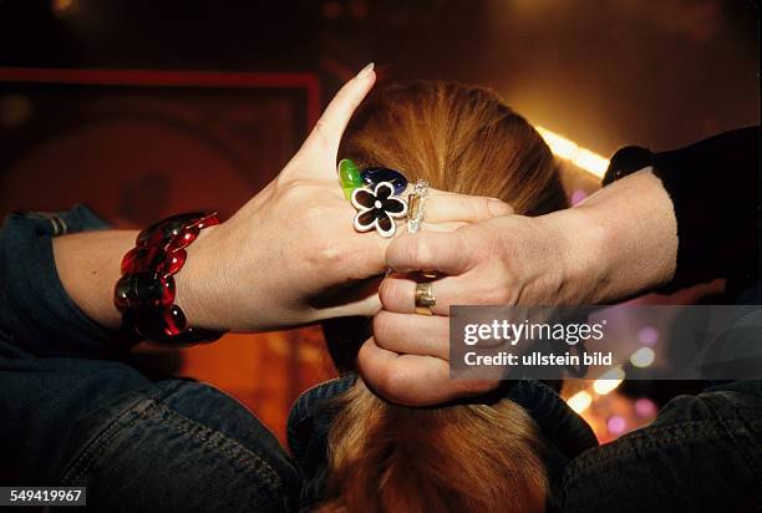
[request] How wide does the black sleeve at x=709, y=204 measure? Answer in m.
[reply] 0.089
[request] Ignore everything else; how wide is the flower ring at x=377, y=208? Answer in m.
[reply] 0.027
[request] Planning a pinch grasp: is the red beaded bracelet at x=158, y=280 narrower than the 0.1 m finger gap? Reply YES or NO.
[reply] YES
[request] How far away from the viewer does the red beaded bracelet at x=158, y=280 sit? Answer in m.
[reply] 0.332
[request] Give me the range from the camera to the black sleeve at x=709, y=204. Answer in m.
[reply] 0.324
